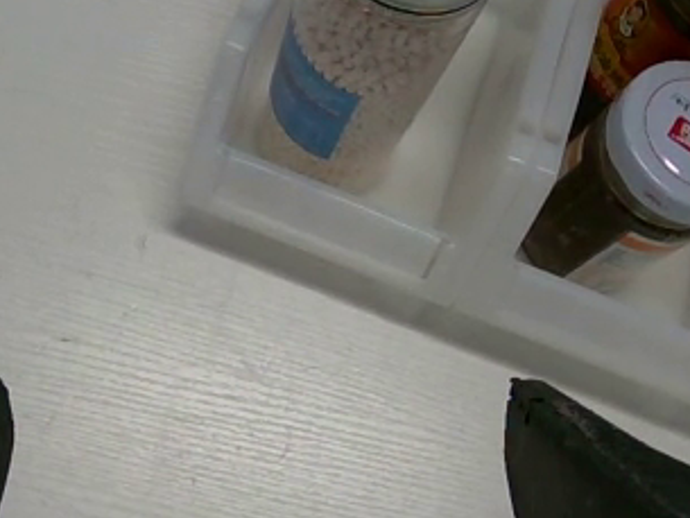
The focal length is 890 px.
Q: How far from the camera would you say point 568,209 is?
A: ~355 millimeters.
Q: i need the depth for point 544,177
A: ~327 millimeters.
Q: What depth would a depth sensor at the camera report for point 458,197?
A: ~375 millimeters.
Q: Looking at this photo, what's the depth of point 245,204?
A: ~346 millimeters.
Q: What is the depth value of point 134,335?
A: ~352 millimeters.
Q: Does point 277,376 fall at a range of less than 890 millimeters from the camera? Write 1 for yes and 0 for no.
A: 1
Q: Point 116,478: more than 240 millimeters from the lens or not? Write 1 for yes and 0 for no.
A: 1
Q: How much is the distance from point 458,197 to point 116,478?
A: ~178 millimeters.
